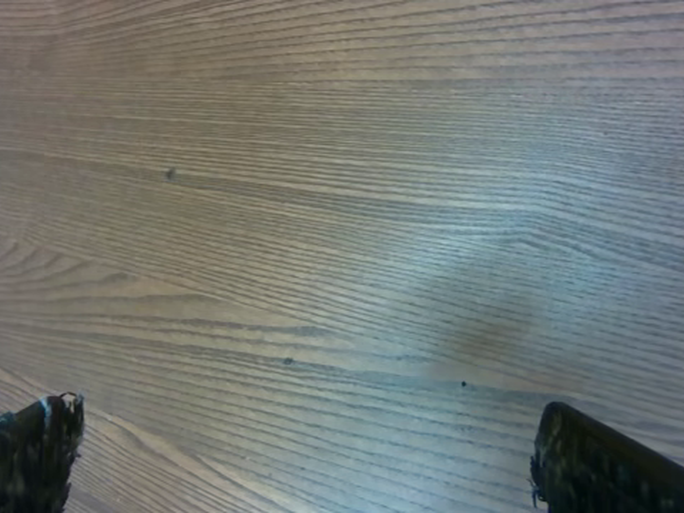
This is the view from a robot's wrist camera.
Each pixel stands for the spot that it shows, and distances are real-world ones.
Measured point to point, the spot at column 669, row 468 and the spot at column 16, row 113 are 56 cm apart.
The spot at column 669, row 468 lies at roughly 7 cm from the camera.
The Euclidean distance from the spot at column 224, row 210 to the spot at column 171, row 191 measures 6 cm.
